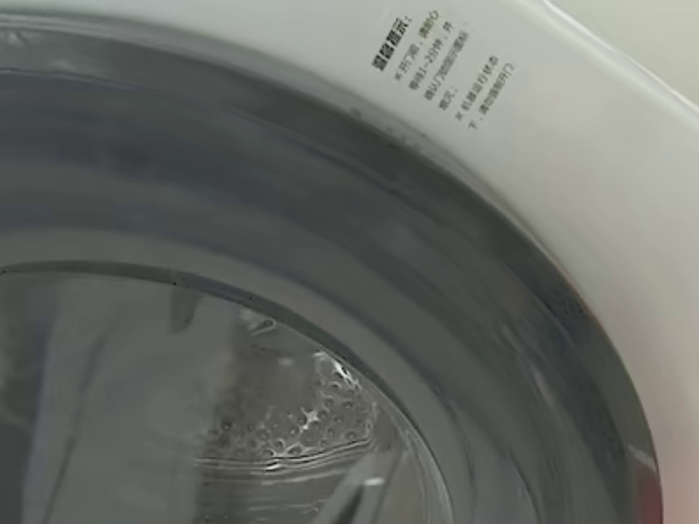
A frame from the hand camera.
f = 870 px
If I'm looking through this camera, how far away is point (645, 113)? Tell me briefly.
I'd say 14.5 in.

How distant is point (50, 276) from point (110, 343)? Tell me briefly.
Looks like 2.0 in.

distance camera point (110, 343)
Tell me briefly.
The depth is 17.3 in.

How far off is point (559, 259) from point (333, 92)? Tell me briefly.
They're about 4.5 in apart.

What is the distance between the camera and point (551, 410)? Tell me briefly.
It's about 15.1 in away.

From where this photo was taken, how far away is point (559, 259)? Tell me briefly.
I'd say 15.3 in.

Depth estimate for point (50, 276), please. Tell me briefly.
It's 15.7 in away.

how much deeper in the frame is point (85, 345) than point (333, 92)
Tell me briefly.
About 3.1 in further away.

